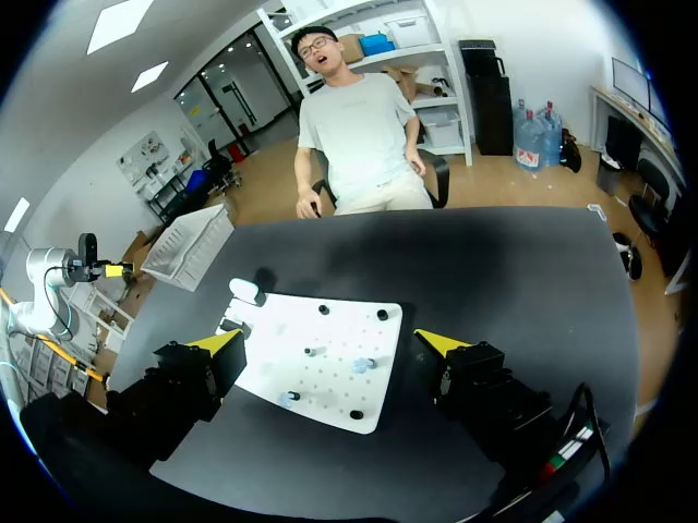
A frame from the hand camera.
Prompt: Quick one: how much further out is the case at pixel (248,289) than the board at pixel (326,380)?
Response: 10.8 cm

Prompt: How far does pixel (219,412) lie from the point of view of this shot?
Response: 25.5 cm

Prompt: Is pixel (332,84) nearer the camera than pixel (293,97) is? (Y/N)
Response: Y

Prompt: which of pixel (323,306) and pixel (247,146) does the camera see from farther away
Response: pixel (247,146)

